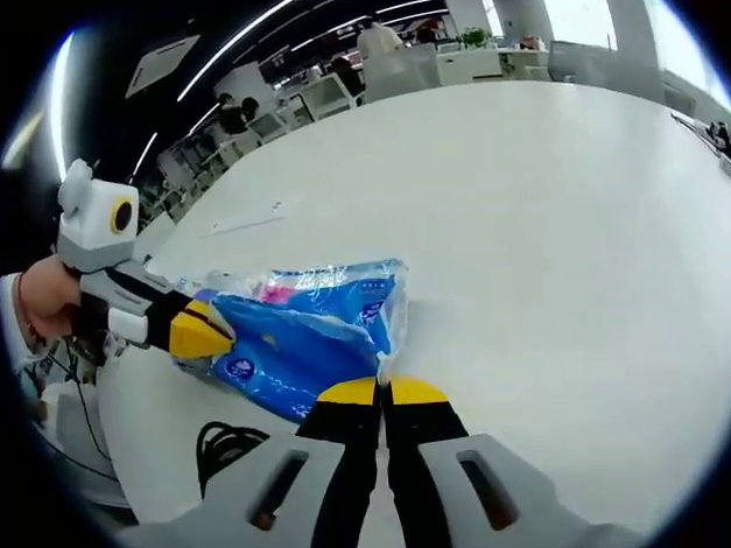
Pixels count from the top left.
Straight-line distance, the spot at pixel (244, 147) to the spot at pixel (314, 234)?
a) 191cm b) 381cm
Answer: b) 381cm
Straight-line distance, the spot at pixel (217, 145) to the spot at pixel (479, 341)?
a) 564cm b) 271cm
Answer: a) 564cm
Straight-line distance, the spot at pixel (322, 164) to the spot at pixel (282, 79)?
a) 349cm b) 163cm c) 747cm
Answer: a) 349cm
